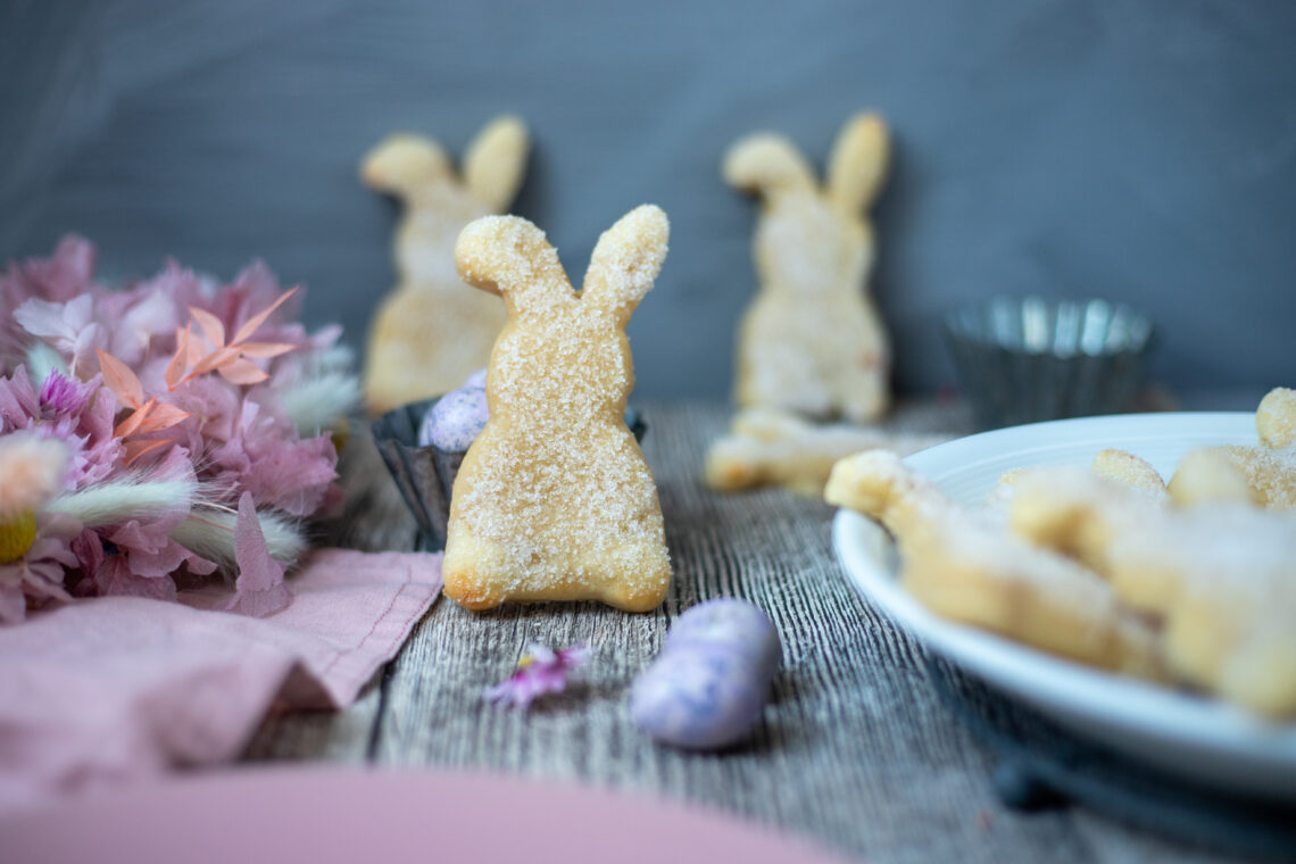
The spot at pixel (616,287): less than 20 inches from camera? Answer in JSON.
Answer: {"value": true}
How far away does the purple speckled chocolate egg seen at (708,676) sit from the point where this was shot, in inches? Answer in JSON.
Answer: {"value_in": 9.0}
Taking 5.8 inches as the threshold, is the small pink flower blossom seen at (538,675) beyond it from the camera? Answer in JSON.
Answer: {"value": true}
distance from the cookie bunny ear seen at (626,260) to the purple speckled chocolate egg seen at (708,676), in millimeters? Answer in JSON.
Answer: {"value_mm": 87}
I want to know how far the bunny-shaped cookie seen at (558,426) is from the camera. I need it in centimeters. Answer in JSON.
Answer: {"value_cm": 26.9}
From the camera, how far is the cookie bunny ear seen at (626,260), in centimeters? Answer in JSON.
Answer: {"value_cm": 27.1}
